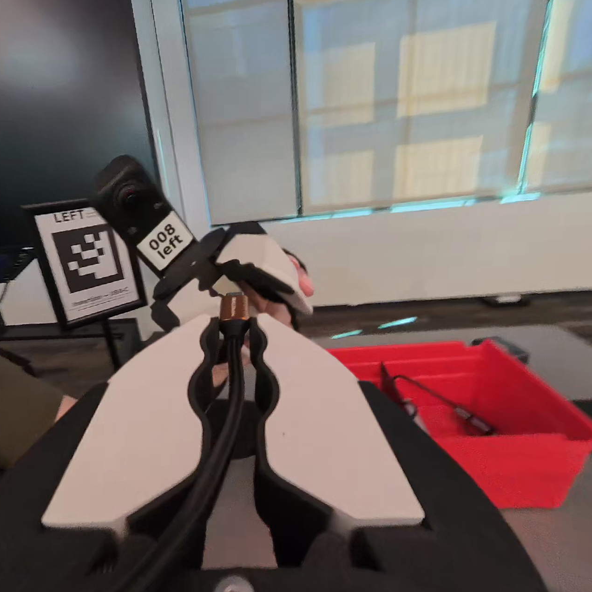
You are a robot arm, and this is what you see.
Q: camera to the point at [519, 288] distance pls
[A] 10.4 ft [B] 15.5 ft
A: [A]
Q: Does the copper-coloured plug at [233, 309] sit beyond the 0.7 ft mark from the camera?
[A] No [B] Yes
A: [A]
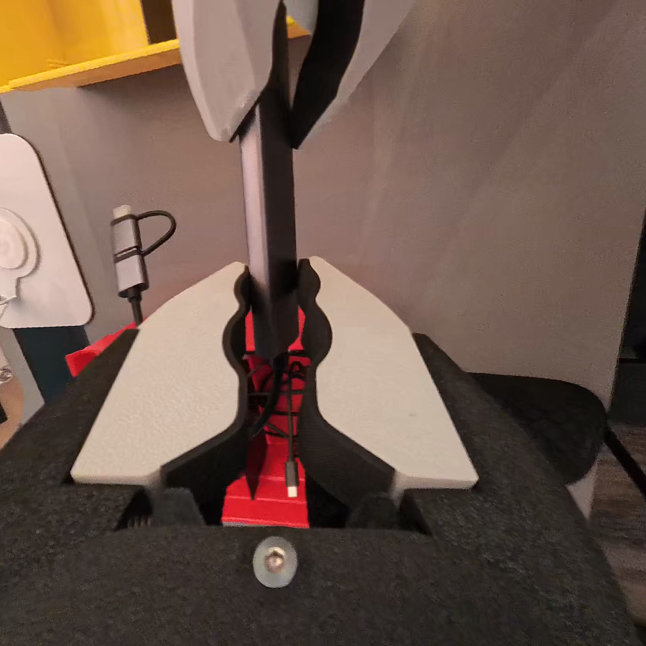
Q: camera to the grey adapter plug at [130, 254] distance pls
[A] 0.4 ft [B] 0.7 ft [C] 0.2 ft [D] 0.1 ft
A: [B]
Q: Does the slim dark hub at [266, 209] sit beyond the 0.53 ft mark from the camera?
[A] No [B] Yes
A: [A]
